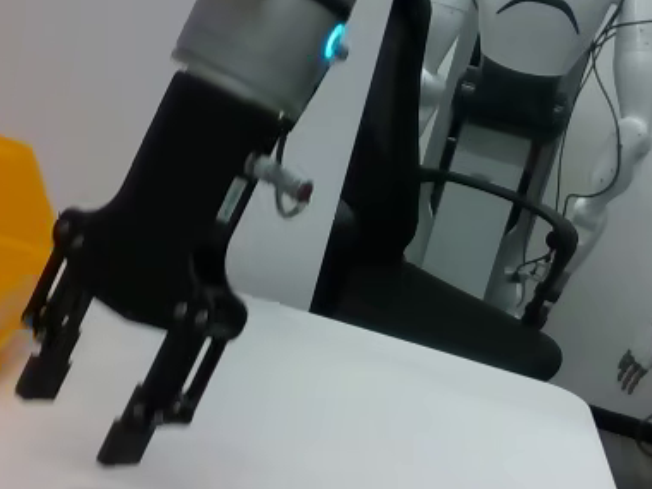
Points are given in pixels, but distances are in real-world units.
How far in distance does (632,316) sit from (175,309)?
8.871 ft

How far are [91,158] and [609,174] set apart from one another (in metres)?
1.702

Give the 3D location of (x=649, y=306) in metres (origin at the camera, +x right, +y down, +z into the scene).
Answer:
(0.886, 0.168, 2.924)

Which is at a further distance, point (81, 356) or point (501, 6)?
point (501, 6)

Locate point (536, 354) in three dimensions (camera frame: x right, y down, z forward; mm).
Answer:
(382, 200, 1935)

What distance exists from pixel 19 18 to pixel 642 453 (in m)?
2.601

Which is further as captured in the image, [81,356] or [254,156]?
[81,356]

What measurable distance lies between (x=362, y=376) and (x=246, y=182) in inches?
14.39

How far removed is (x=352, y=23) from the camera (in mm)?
848

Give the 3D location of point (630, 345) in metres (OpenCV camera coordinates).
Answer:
(0.843, 0.279, 2.957)

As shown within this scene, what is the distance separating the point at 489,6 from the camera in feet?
7.891

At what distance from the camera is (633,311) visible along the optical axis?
293.4 cm

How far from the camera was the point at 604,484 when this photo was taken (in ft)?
2.221

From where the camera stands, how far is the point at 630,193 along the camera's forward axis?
2.845 metres

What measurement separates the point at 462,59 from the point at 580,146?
39.9 centimetres

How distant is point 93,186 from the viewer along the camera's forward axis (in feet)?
2.934

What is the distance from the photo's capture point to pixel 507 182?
2665 mm

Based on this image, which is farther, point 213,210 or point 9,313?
point 9,313

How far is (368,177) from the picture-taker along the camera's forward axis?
2037 millimetres

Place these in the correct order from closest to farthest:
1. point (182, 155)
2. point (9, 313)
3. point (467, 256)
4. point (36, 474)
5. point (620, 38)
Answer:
point (182, 155)
point (36, 474)
point (9, 313)
point (620, 38)
point (467, 256)

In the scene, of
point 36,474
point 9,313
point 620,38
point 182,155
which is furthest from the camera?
point 620,38

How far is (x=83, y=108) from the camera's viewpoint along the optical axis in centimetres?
87.7

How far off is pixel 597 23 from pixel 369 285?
2.726 ft
